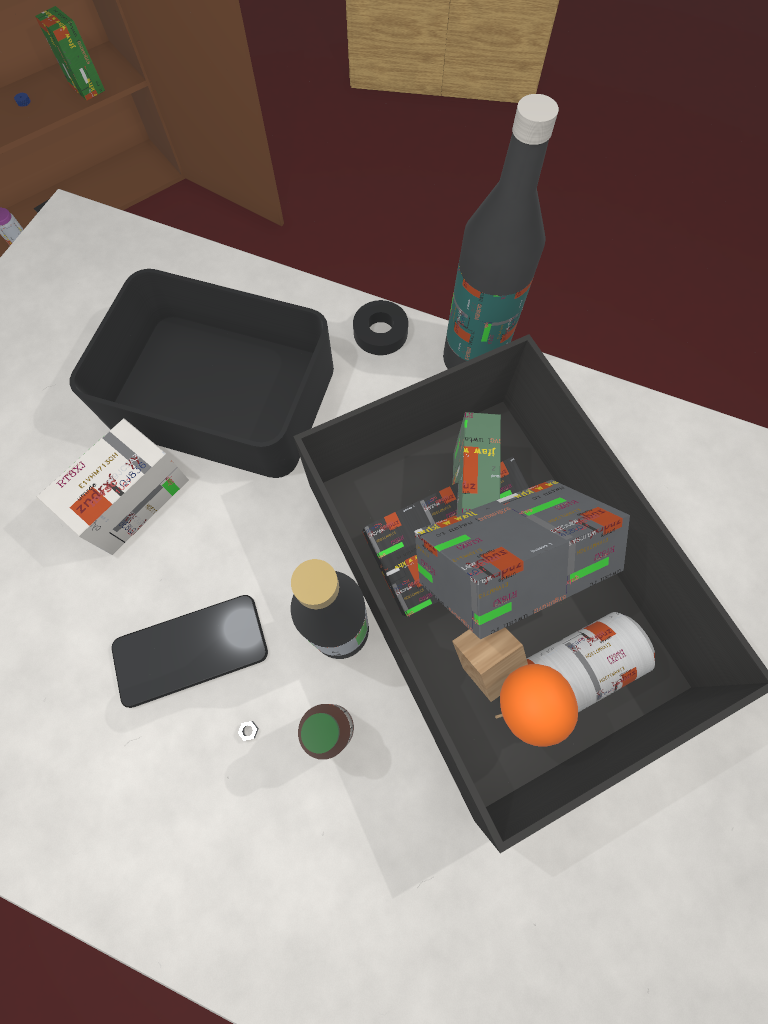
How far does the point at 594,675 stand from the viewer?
488 mm

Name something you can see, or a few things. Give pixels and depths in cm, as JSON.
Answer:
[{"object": "phone", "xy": [188, 650], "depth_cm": 55.0}, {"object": "bin", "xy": [208, 370], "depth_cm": 66.9}]

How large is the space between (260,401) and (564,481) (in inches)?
14.50

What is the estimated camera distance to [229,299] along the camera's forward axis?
62.8 centimetres

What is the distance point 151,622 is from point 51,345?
390 millimetres

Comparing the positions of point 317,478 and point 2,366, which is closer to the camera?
point 317,478

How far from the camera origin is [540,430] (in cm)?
60.1

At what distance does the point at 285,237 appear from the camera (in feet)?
5.95

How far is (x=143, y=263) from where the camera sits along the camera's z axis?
730 millimetres

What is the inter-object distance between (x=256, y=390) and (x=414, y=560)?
0.30 metres

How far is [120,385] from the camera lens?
2.151 feet

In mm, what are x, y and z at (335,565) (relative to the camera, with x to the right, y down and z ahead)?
(-53, 58, 589)

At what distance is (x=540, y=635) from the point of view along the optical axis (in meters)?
0.56

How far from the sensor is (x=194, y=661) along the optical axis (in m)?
0.55

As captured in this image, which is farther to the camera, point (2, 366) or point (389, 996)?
point (2, 366)

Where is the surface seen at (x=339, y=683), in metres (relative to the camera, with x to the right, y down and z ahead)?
(-0.045, 0.174, 0.548)

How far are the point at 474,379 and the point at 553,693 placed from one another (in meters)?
0.32
